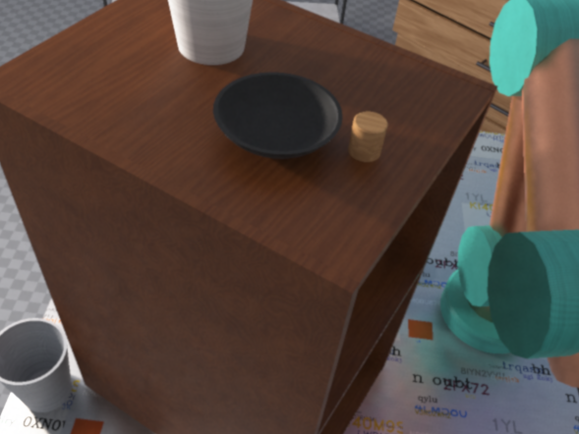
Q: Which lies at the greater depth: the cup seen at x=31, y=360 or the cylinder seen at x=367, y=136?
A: the cup
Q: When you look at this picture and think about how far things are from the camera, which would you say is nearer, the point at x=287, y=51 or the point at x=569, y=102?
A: the point at x=287, y=51
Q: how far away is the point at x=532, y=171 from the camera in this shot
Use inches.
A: 22.9 inches
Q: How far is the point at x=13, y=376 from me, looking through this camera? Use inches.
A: 28.8 inches
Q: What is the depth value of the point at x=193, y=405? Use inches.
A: 23.5 inches
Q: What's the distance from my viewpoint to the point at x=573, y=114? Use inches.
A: 23.0 inches
